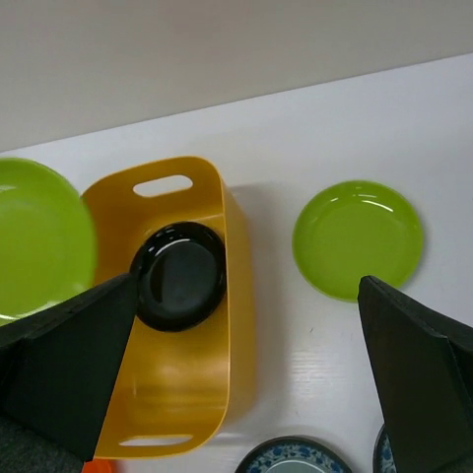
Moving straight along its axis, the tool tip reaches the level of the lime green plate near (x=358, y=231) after 22.8 cm.
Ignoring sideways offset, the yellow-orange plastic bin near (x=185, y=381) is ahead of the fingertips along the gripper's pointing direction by 8.6 cm.
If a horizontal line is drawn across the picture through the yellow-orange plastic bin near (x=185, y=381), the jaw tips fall above it.
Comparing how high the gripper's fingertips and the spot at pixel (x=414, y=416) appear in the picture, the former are higher.
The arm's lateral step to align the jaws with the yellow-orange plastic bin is 8.8 cm left.
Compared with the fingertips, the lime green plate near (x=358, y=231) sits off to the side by 12.3 cm right.
